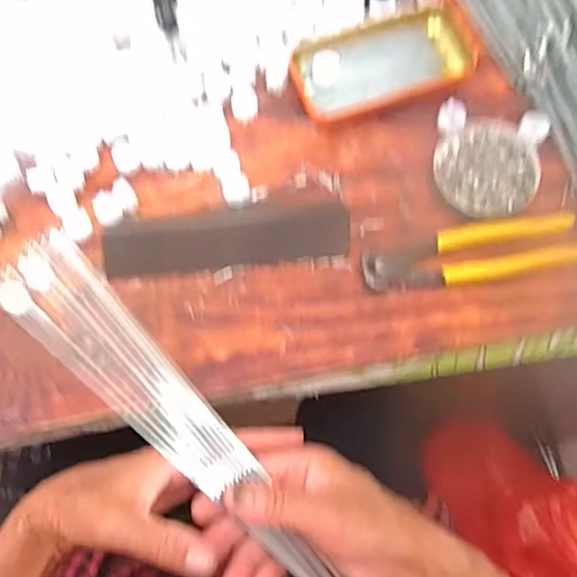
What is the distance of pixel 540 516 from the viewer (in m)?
0.828

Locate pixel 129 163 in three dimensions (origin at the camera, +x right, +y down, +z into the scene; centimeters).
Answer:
(-13.8, -9.9, 50.7)

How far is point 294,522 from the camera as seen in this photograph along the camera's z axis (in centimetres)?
31.6

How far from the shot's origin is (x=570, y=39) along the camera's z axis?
55.1cm

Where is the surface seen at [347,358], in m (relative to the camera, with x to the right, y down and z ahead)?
(0.044, 0.058, 0.448)

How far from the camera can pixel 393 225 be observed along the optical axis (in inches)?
19.48

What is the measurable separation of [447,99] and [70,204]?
1.059 feet

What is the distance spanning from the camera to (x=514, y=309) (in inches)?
18.36

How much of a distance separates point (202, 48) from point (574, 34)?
0.306 m

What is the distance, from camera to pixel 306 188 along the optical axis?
509 mm

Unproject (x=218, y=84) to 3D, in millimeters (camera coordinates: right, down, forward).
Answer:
(-64, -166, 535)

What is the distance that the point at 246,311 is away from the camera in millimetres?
460

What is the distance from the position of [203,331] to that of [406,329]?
6.22 inches

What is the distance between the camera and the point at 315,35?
1.854 feet

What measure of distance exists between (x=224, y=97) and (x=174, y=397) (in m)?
0.293

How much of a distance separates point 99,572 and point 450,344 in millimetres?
372

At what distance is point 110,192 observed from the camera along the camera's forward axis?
486mm
